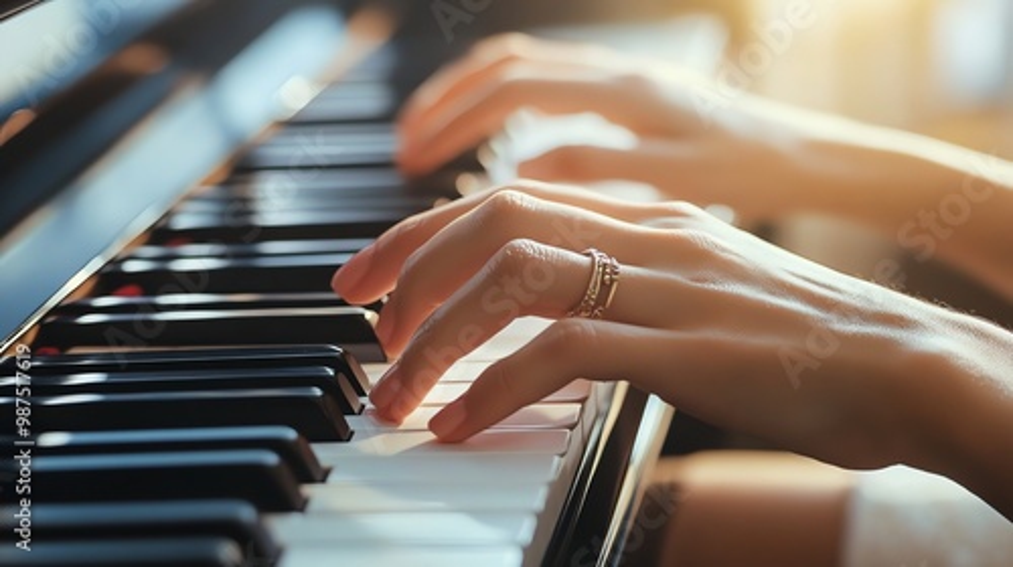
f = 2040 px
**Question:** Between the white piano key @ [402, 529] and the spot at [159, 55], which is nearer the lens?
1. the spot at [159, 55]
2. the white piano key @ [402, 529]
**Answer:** 2

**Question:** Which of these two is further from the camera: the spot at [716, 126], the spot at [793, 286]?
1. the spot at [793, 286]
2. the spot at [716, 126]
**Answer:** 2

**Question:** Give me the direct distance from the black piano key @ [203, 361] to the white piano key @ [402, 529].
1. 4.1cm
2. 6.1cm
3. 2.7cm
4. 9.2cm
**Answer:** 4

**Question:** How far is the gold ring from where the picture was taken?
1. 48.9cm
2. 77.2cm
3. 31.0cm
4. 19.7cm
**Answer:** 1

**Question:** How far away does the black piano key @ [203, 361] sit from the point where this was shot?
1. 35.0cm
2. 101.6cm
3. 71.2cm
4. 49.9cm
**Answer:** 4

